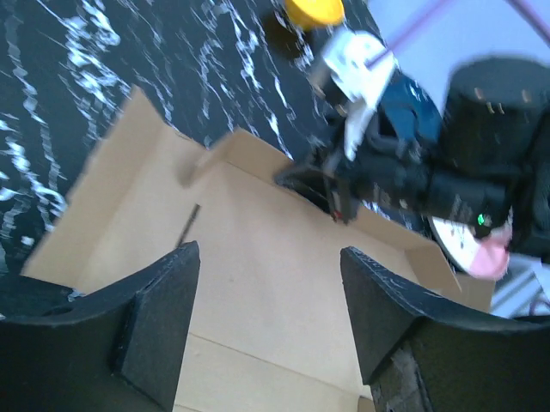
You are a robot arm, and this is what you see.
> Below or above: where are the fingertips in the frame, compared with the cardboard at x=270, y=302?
above
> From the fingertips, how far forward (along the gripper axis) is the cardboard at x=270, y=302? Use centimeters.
7.7 cm
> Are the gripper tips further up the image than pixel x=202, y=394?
yes
